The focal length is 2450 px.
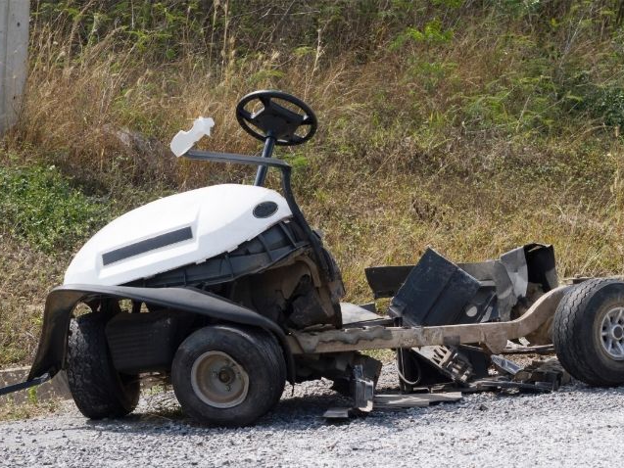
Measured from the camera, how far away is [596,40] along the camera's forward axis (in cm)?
3107

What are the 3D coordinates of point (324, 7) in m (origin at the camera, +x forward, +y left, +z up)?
(29.24, -0.15, 2.70)

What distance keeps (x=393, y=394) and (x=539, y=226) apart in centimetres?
840

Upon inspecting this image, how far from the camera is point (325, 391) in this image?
14493mm

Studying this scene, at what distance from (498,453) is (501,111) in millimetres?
16897

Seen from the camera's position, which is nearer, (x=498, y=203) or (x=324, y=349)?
(x=324, y=349)

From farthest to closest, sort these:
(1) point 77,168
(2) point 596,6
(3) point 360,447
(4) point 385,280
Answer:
(2) point 596,6, (1) point 77,168, (4) point 385,280, (3) point 360,447

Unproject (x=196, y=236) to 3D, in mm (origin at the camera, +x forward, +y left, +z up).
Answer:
(12095, 569, -12)

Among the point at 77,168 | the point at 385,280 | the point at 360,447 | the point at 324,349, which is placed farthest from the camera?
the point at 77,168

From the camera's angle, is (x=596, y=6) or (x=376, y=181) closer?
(x=376, y=181)

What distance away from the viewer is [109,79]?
23.5 m

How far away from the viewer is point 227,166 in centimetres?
2275

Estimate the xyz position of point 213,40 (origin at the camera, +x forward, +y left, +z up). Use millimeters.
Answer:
(28017, 1129, 2207)

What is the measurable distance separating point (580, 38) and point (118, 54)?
7286 mm

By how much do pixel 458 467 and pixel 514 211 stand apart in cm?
1326

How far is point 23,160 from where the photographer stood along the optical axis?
21209mm

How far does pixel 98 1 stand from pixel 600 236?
26.7ft

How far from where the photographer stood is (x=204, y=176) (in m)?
22.4

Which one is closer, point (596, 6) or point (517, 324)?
point (517, 324)

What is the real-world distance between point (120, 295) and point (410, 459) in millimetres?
2160

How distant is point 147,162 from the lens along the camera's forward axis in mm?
22301

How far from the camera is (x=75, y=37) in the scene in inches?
1051

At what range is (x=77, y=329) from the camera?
12.5 metres
